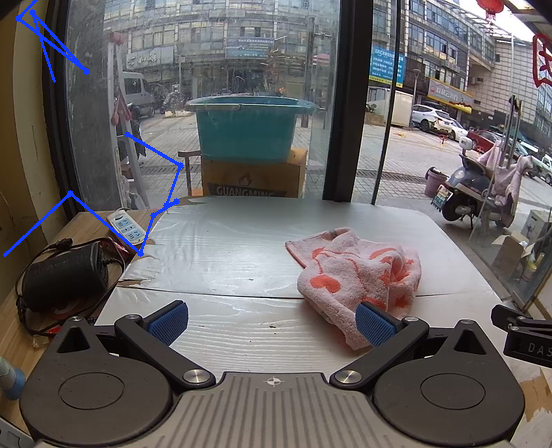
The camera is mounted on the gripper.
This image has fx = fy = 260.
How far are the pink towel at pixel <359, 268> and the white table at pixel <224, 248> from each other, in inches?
Roughly 8.8 in.
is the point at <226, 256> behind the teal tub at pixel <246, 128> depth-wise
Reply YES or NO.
NO.
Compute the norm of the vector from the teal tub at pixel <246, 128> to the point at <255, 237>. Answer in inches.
Around 12.3 in, point to point.
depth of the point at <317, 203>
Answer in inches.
About 23.3 in from the camera.
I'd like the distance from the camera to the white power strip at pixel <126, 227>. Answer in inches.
Its depth is about 18.8 in.
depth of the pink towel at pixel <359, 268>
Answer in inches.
Around 12.4 in.
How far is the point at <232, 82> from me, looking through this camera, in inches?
It's roughly 20.0 in from the lens.
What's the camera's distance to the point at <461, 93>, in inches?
154.6 in from the camera.
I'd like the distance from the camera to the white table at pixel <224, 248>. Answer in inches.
Around 16.8 in.
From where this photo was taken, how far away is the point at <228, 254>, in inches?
Around 16.2 in.
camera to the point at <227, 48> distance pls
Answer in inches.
17.8 in.
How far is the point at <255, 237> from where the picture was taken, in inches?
Estimated at 18.1 in.
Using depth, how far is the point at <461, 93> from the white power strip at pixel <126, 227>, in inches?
It's about 259.6 in.
